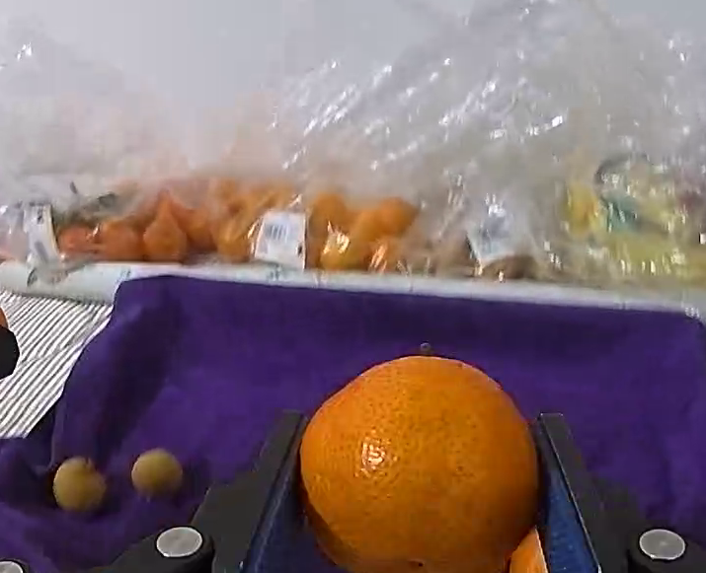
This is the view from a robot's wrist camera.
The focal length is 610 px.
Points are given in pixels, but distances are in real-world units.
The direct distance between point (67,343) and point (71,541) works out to 228 mm.
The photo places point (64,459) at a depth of 290 mm.
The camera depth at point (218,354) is 373 mm.
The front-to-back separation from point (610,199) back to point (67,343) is 89 mm.
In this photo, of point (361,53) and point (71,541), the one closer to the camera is point (71,541).
